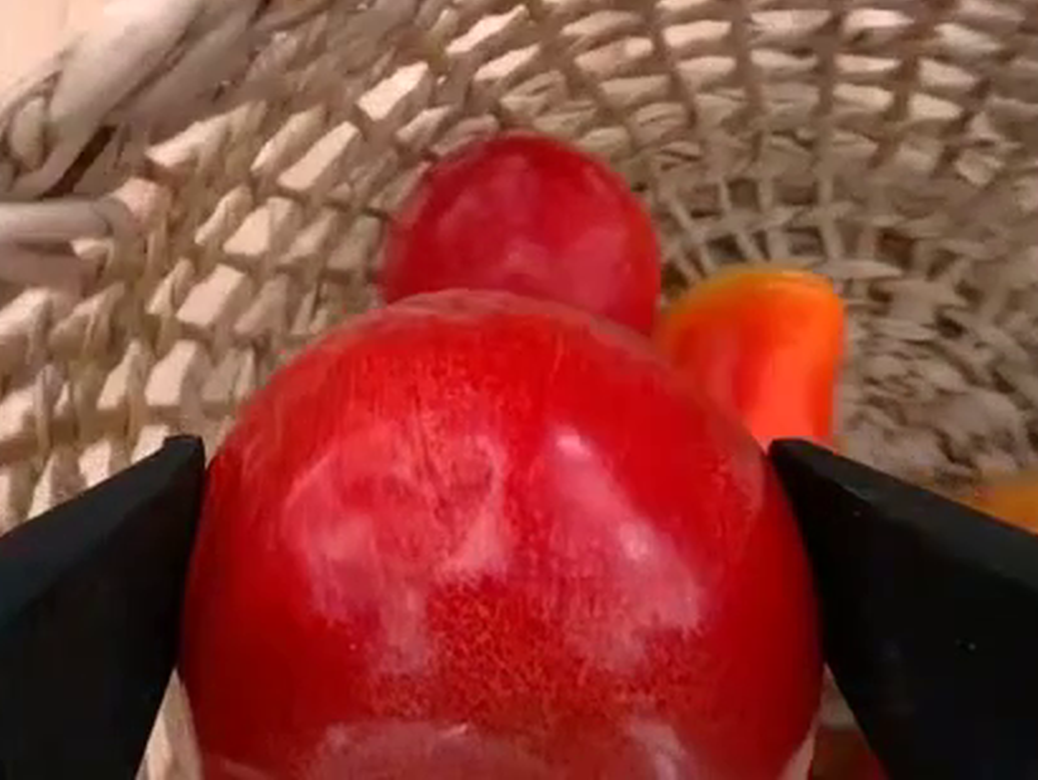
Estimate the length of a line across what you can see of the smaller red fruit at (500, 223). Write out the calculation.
Actual size ~ 7.2 cm
Edges: (402, 210), (658, 244)
Size in pixels = sqrt((658 - 402)**2 + (244 - 210)**2) = 258 px
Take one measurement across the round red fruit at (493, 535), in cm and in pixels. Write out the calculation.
Actual size ~ 6.6 cm
Edges: (198, 535), (796, 535)
Size in pixels = 796 - 198 = 598 px
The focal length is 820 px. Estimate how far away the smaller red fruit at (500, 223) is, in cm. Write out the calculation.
Depth = focal length * actual size / size in pixels = 820 * 7.2 / 258 = 22.9 cm
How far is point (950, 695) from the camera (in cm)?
7.7
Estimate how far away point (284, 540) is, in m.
0.082
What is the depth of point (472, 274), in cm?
21.6
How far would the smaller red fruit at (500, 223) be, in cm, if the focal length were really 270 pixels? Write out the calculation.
Depth = focal length * actual size / size in pixels = 270 * 7.2 / 258 = 7.5 cm
